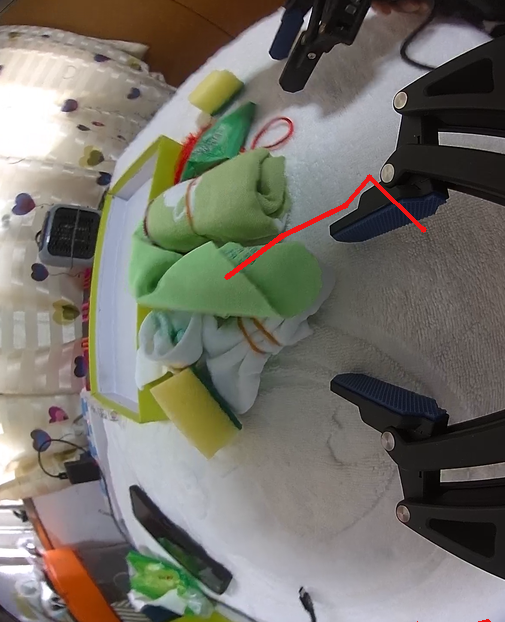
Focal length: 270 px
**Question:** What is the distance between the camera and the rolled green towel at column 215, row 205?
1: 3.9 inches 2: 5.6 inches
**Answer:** 2

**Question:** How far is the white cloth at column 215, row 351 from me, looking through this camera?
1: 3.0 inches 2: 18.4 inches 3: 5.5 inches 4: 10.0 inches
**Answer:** 3

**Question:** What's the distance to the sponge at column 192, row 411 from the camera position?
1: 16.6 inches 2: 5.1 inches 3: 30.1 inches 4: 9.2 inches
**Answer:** 2

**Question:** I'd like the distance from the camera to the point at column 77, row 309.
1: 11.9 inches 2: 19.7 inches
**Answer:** 2

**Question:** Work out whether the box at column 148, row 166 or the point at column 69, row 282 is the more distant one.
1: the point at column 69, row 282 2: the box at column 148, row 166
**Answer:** 1

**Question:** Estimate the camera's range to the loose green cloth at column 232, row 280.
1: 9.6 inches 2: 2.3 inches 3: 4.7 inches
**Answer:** 3

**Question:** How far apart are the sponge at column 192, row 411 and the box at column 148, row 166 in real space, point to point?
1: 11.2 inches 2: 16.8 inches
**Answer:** 1

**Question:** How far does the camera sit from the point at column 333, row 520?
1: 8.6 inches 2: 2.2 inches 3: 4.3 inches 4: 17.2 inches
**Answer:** 3

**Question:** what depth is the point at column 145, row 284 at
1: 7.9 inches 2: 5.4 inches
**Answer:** 2

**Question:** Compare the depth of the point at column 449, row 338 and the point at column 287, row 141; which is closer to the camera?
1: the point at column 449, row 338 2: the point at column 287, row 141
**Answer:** 1

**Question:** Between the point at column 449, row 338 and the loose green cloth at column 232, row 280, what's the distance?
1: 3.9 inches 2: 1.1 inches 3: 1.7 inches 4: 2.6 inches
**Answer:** 1

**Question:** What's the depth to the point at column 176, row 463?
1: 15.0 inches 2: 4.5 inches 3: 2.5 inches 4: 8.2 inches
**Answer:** 4

